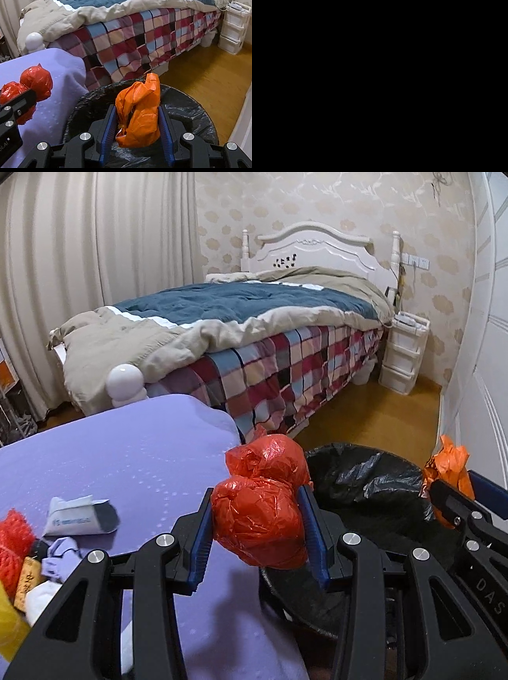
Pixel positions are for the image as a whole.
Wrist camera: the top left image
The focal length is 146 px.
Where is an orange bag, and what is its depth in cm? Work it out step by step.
Location: (138, 112)
Opposite edges: (117, 110), (158, 110)
Size in pixels = 158 - 117 = 41 px
Physical size ≈ 3.3 cm
Distance from the camera = focal length · physical size / size in pixels = 146 · 3.3 / 41 = 11.8 cm
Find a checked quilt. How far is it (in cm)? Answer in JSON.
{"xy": [137, 34], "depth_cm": 66.6}
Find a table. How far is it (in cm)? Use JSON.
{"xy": [57, 90], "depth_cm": 23.5}
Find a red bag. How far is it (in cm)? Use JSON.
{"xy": [36, 83], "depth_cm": 13.5}
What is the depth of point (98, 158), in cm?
6.4
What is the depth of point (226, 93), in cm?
101.2
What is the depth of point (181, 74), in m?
1.219
